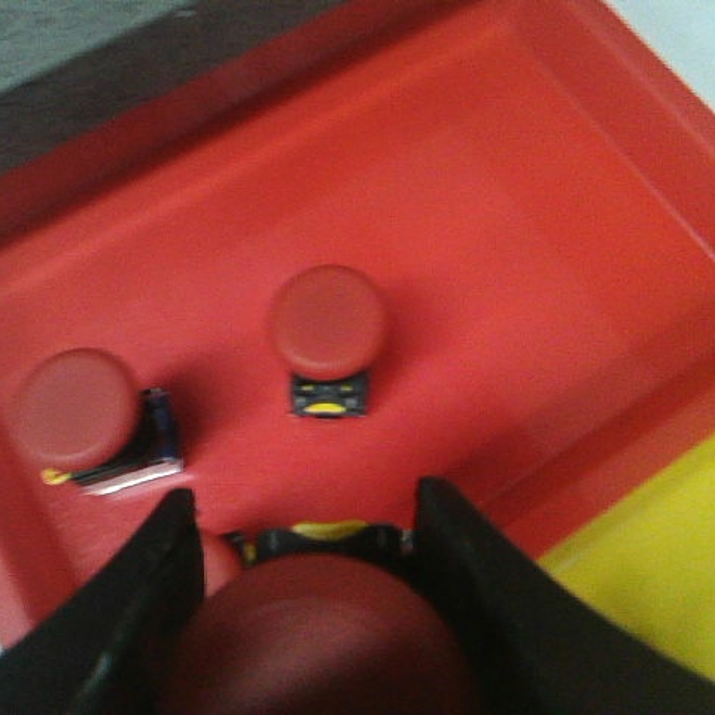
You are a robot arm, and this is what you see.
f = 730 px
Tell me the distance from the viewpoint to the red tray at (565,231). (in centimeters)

31.9 centimeters, roughly.

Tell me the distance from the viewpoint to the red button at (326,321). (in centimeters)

23.5 centimeters, roughly.

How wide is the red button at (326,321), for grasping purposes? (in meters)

It's about 0.037 meters across.

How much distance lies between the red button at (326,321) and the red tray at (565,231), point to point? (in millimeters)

Around 141 millimeters, point to point.

